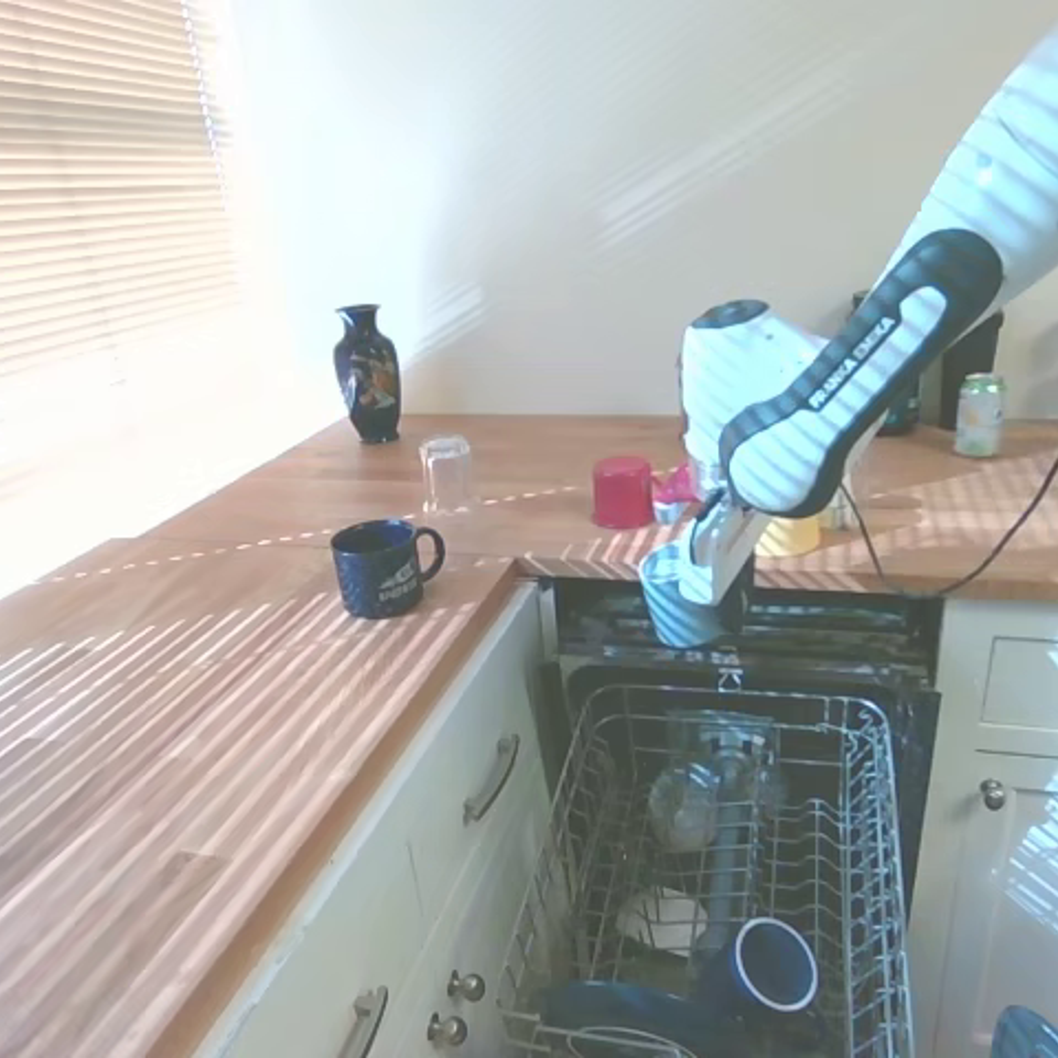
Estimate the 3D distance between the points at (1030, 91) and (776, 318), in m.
0.26
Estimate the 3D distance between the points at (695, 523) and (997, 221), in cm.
34.2
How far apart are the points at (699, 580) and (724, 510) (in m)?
0.07
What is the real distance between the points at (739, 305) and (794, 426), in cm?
16.8
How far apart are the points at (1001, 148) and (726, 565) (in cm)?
41.3
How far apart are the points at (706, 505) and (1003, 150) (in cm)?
36.7
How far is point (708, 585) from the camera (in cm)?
80.8
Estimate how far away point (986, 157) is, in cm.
54.2
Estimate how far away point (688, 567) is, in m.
0.81
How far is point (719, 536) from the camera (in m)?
0.80
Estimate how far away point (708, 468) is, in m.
0.80
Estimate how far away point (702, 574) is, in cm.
80.5
